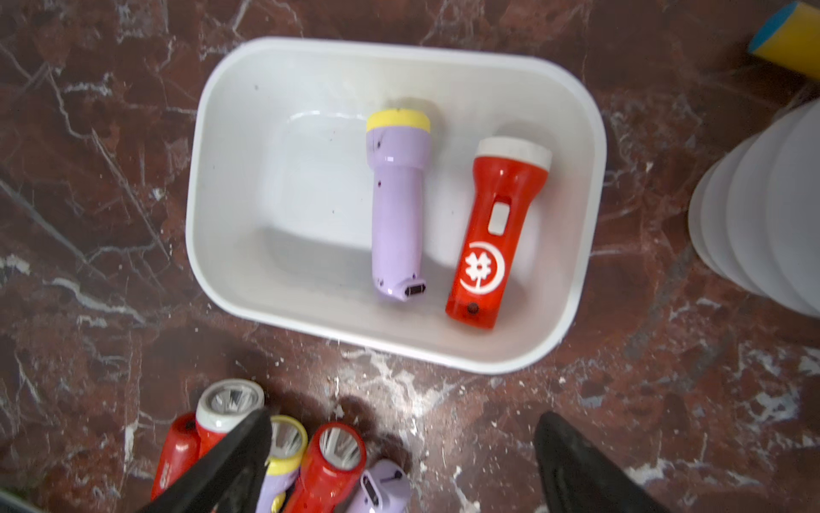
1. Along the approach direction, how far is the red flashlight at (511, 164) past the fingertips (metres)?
0.118 m
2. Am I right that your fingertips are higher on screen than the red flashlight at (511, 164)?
no
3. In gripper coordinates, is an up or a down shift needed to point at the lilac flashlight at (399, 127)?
up
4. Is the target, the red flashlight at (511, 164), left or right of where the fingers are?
right
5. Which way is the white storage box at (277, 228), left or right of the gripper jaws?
left
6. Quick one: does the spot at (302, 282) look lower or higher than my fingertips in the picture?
higher
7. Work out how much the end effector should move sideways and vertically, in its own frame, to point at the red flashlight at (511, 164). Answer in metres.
right 0.066 m / up 0.057 m
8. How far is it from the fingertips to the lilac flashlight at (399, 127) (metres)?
0.162 m
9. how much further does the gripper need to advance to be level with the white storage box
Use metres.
0.170 m
